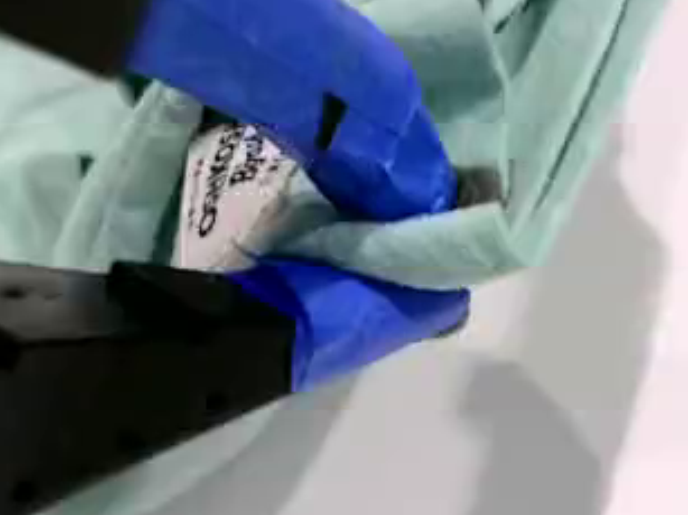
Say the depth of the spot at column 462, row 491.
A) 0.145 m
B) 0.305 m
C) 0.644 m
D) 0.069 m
A)

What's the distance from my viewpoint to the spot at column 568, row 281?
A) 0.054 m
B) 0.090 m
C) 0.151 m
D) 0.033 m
C)

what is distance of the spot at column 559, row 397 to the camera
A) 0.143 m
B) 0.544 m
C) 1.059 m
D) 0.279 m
A)

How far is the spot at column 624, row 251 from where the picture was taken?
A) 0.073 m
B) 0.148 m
B)

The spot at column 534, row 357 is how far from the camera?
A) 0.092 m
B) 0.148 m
B)

